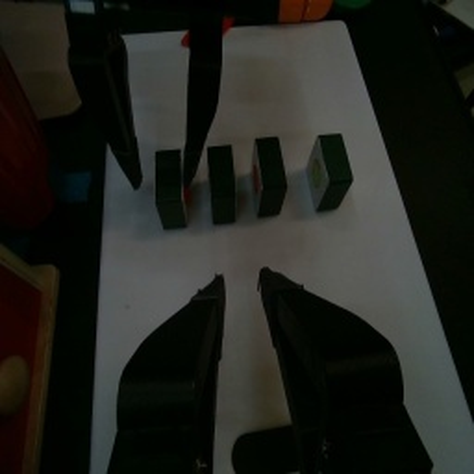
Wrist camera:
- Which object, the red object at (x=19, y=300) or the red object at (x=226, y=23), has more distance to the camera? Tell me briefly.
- The red object at (x=226, y=23).
